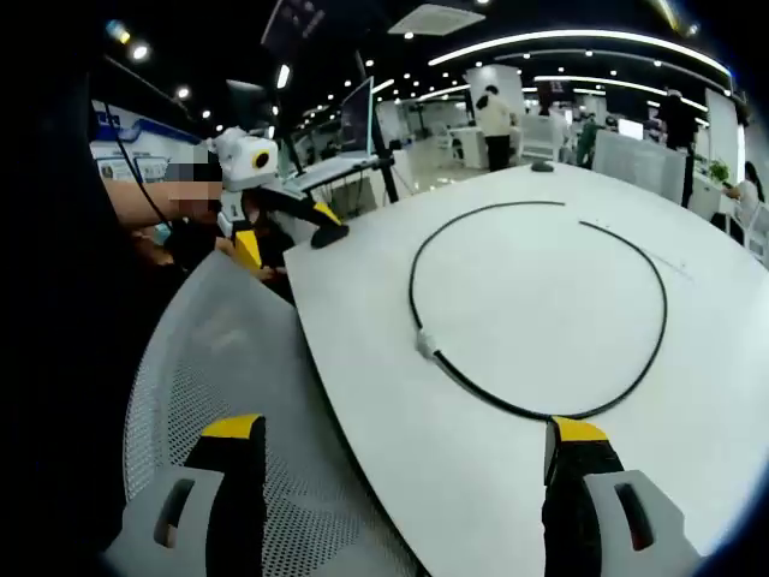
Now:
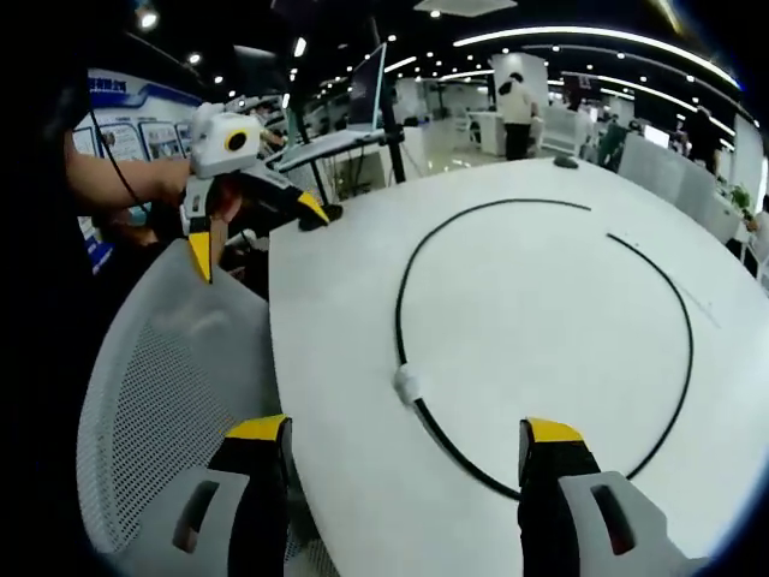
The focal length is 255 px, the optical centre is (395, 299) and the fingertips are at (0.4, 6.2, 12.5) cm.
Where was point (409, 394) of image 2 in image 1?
[429, 349]
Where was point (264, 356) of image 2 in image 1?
[299, 355]
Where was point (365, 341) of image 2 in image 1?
[387, 321]
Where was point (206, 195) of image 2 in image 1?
[239, 204]
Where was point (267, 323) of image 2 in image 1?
[298, 325]
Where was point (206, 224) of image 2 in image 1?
[247, 224]
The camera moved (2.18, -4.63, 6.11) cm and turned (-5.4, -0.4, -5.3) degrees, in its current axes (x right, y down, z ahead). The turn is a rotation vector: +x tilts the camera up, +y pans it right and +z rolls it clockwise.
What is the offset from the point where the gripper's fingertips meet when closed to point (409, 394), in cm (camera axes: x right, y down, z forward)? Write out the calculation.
In image 1: (429, 349)
Lens distortion: small
Corrected for the turn = (429, 349) rotated by (5.4, 0.4, 5.3) degrees = (427, 327)
Disparity in y = 327 - 394 = -67 px
Pixels from centre = 327 - 299 = 28 px
Depth = (focal length * move down - pixels from centre * move ahead) / disparity = (255 * (-4.63) - 28 * 6.11) / (-67) = (-1180.65 - 171.08) / (-67) = -1351.73 / (-67) = 20.2 cm
Right of the camera: about 1.2 cm
Down from the camera: about 7.9 cm
From the fingertips = (right, down, depth) - fingertips = (1.2, 7.9, 20.2) - (0.4, 6.2, 12.5) = (0.8, 1.7, 7.7) cm
Would closing now pinch that exact spot? no
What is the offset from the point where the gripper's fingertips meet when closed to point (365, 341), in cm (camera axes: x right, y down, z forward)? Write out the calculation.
In image 1: (387, 321)
Lens distortion: small
Corrected for the turn = (387, 321) rotated by (5.4, 0.4, 5.3) degrees = (388, 296)
Disparity in y = 296 - 341 = -45 px
Pixels from centre = 296 - 299 = -3 px
Depth = (focal length * move down - pixels from centre * move ahead) / disparity = (255 * (-4.63) - (-3) * 6.11) / (-45) = (-1180.65 - (-18.33)) / (-45) = -1162.32 / (-45) = 25.8 cm
Right of the camera: about -3.0 cm
Down from the camera: about 4.4 cm
From the fingertips = (right, down, depth) - fingertips = (-3.0, 4.4, 25.8) - (0.4, 6.2, 12.5) = (-3.4, -1.8, 13.3) cm
Would closing now pinch that exact spot? no
